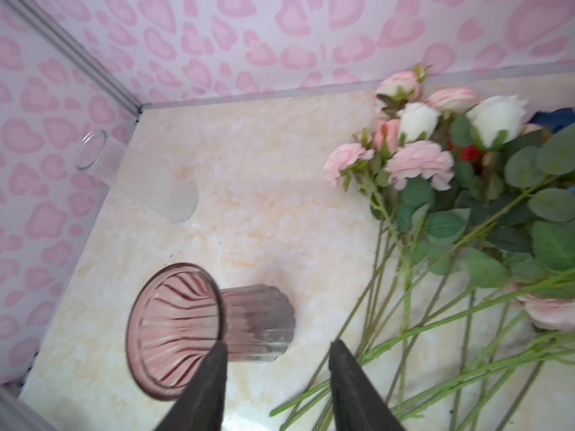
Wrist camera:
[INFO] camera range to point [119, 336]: 45.4 centimetres
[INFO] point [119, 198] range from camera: 59.0 centimetres
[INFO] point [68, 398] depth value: 44.2 centimetres
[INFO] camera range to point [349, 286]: 36.4 centimetres
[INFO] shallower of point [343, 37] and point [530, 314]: point [530, 314]
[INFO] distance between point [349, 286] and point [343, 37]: 39.7 centimetres
